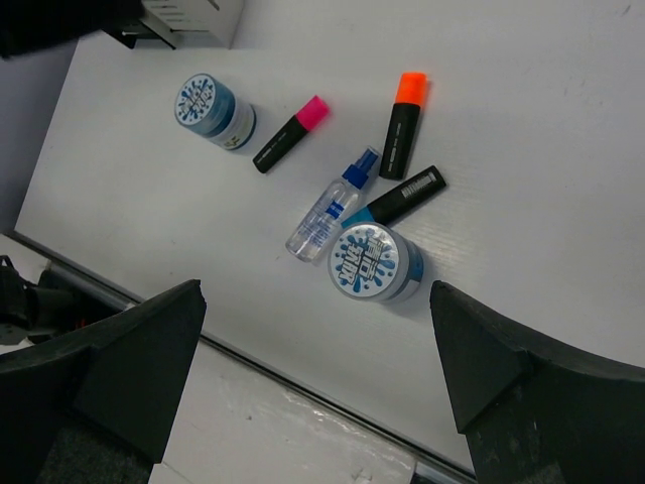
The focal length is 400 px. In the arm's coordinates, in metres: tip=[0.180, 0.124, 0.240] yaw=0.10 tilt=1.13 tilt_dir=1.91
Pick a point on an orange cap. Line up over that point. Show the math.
Orange cap: at (413, 86)
Where the gripper would land: (444, 307)
Error right in the picture ≈ -0.012 m
Error up in the picture ≈ 0.208 m
Picture right, in the arm's axes = (cos(yaw), sin(yaw)) = (cos(0.10), sin(0.10)) = (0.995, 0.100)
Picture up, in the arm's axes = (-sin(yaw), cos(yaw)) = (-0.100, 0.995)
Move = error right * picture right + error up * picture up = -0.012 * (0.995, 0.100) + 0.208 * (-0.100, 0.995) = (-0.033, 0.206) m
New position = tip + move = (0.180, 0.124) + (-0.033, 0.206) = (0.147, 0.330) m
Distance to move = sqrt((-0.033)^2 + 0.206^2) = 0.209 m
Already lined up (within 0.02 m)? 0.209 >= 0.02, so no
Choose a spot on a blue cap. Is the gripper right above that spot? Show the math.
Blue cap: at (357, 173)
Where the gripper would land: (444, 307)
Error right in the picture ≈ -0.070 m
Error up in the picture ≈ 0.127 m
Picture right, in the arm's axes = (cos(yaw), sin(yaw)) = (cos(0.10), sin(0.10)) = (0.995, 0.100)
Picture up, in the arm's axes = (-sin(yaw), cos(yaw)) = (-0.100, 0.995)
Move = error right * picture right + error up * picture up = -0.070 * (0.995, 0.100) + 0.127 * (-0.100, 0.995) = (-0.082, 0.119) m
New position = tip + move = (0.180, 0.124) + (-0.082, 0.119) = (0.098, 0.243) m
Distance to move = sqrt((-0.082)^2 + 0.119^2) = 0.145 m
Lined up (within 0.02 m)? 0.145 >= 0.02, so no
